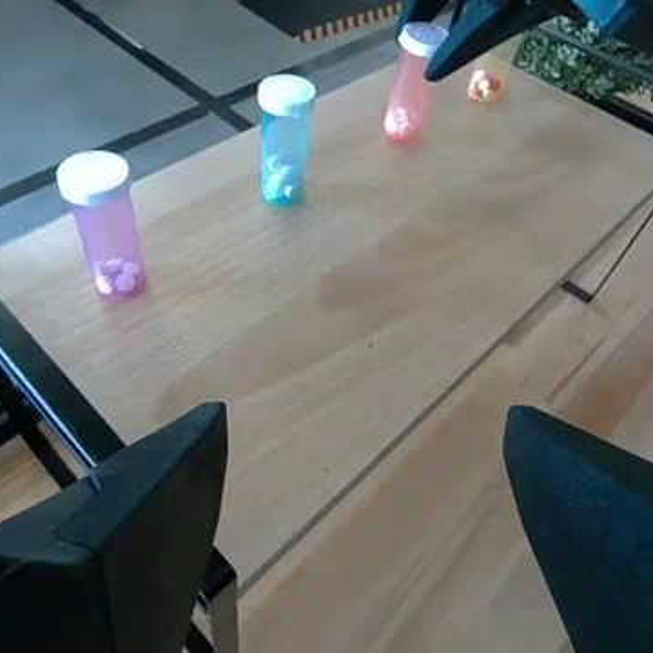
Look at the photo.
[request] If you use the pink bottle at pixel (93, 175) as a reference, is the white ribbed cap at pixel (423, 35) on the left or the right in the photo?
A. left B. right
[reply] B
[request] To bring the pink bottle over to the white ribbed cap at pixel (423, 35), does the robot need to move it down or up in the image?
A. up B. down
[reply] A
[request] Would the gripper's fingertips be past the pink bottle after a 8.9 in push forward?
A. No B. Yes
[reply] B
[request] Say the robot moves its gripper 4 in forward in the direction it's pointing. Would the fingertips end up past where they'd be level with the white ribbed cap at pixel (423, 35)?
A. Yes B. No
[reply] B
